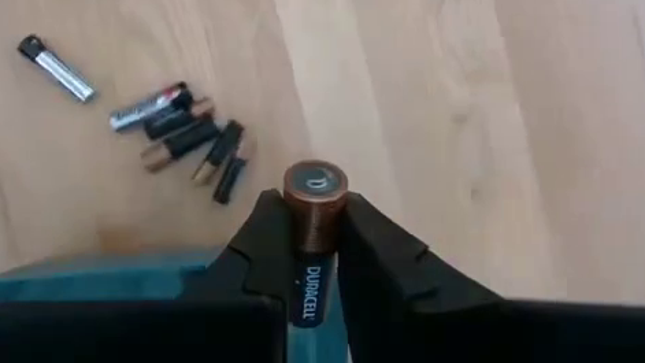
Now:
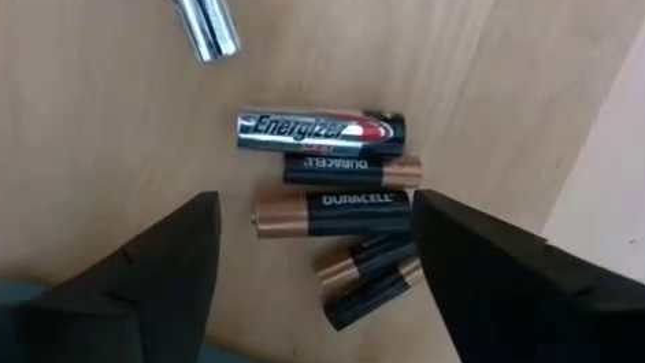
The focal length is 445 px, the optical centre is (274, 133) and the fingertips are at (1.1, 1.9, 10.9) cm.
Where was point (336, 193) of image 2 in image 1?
[176, 132]
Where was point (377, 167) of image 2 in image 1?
[187, 109]
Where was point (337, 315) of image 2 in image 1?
[220, 196]
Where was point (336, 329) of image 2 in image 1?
[223, 203]
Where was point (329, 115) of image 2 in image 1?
[149, 98]
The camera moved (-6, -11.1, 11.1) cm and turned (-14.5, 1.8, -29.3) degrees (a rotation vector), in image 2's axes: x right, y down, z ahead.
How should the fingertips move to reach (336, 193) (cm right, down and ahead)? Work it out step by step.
In image 1: (176, 132)
Lens distortion: small
Corrected for the turn = (176, 132) rotated by (14.5, -1.8, 29.3) degrees = (200, -34)
Parallax in y = -34 - 193 = -227 px
Pixels from centre = -34 - 133 = -167 px
Depth = (focal length * move down - pixels from centre * move ahead) / parallax = (445 * (-11.1) - (-167) * 11.1) / (-227) = (-4939.5 - (-1853.7)) / (-227) = -3085.8 / (-227) = 13.6 cm
Right of the camera = (x - centre x) * depth / focal length = (336 - 274) * 13.6 / 445 = 1.9 cm
Down from the camera = (y - centre y) * depth / focal length = (193 - 133) * 13.6 / 445 = 1.8 cm
Offset = (right, down, depth) - fingertips = (1.9, 1.8, 13.6) - (1.1, 1.9, 10.9) = (0.8, -0.1, 2.7) cm
If I closed now, would that point be between the fingertips? no
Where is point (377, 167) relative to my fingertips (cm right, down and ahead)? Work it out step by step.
In image 1: (187, 109)
Lens distortion: small
Corrected for the turn = (187, 109) rotated by (14.5, -1.8, 29.3) degrees = (221, -50)
Parallax in y = -50 - 167 = -217 px
Pixels from centre = -50 - 133 = -183 px
Depth = (focal length * move down - pixels from centre * move ahead) / parallax = (445 * (-11.1) - (-183) * 11.1) / (-217) = (-4939.5 - (-2031.3)) / (-217) = -2908.2 / (-217) = 13.4 cm
Right of the camera = (x - centre x) * depth / focal length = (377 - 274) * 13.4 / 445 = 3.1 cm
Down from the camera = (y - centre y) * depth / focal length = (167 - 133) * 13.4 / 445 = 1.0 cm
Offset = (right, down, depth) - fingertips = (3.1, 1.0, 13.4) - (1.1, 1.9, 10.9) = (2.0, -0.9, 2.5) cm
If I closed now, would that point be between the fingertips? no
